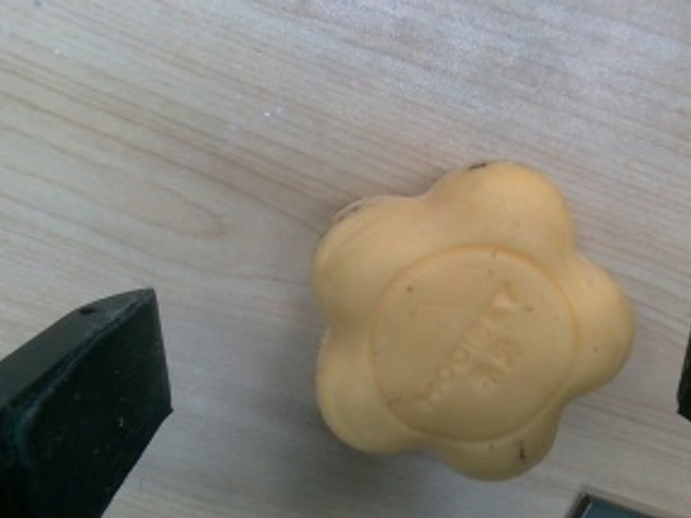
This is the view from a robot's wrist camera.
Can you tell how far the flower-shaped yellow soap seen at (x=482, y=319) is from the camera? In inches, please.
Approximately 3.7 in.
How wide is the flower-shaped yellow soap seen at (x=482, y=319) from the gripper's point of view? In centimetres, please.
Approximately 5.9 cm.
